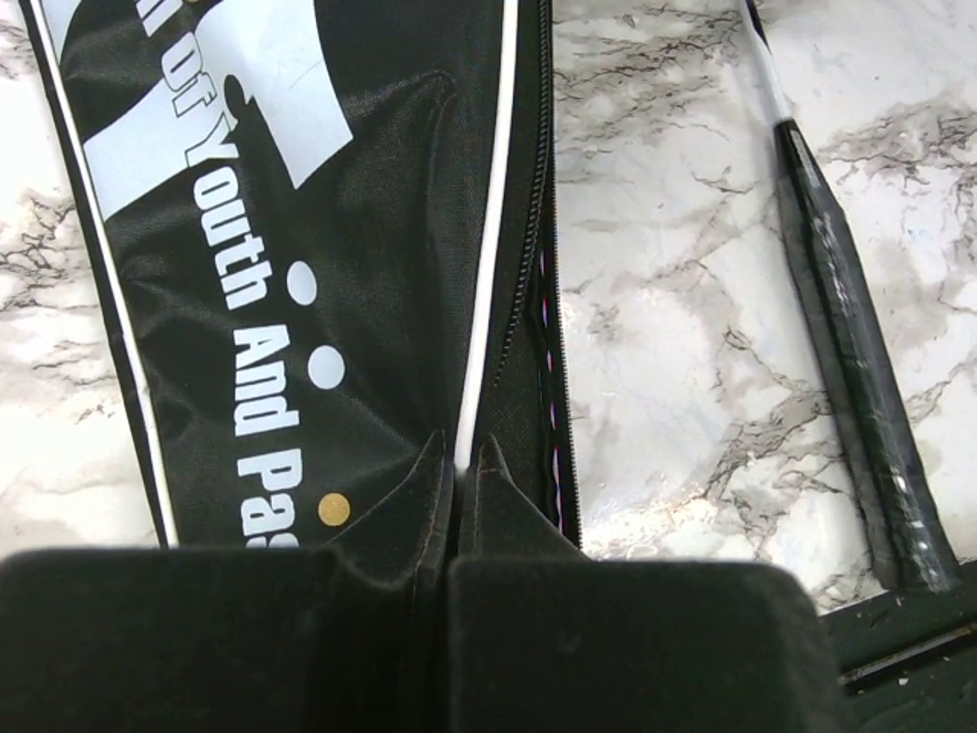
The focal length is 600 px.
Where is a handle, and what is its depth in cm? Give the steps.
Position in the image: (848, 338)
Opposite edges: (775, 130), (923, 589)
Size in pixels = √((923 - 775)² + (589 - 130)²) = 482 px
True size ≈ 20.6 cm
Distance from the camera = focal length × true size / size in pixels = 600 × 20.6 / 482 = 25.6 cm
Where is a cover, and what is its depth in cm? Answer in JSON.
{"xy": [307, 275], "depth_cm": 16.2}
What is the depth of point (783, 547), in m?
0.25
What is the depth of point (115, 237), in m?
0.20
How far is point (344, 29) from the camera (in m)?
0.15
